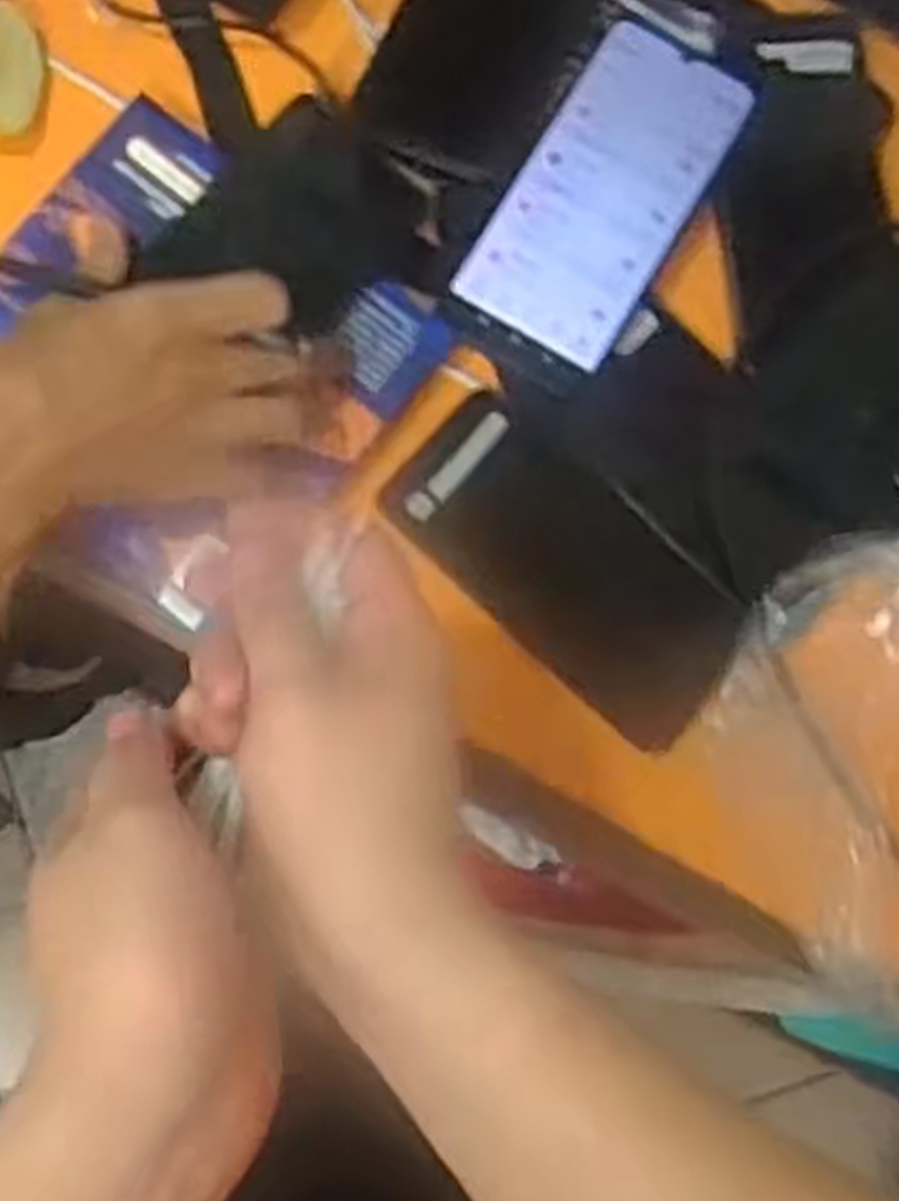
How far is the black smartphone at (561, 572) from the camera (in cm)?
64.0
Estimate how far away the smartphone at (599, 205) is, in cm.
64.7
